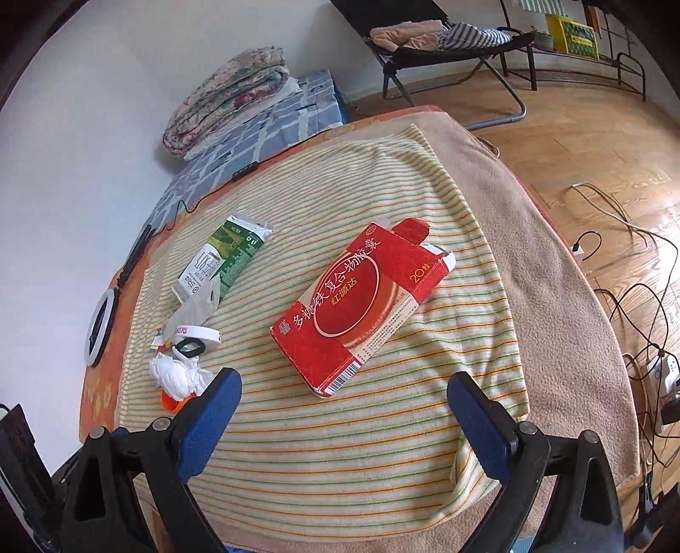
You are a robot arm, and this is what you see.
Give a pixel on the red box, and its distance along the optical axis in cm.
<361, 302>, 19.6 cm

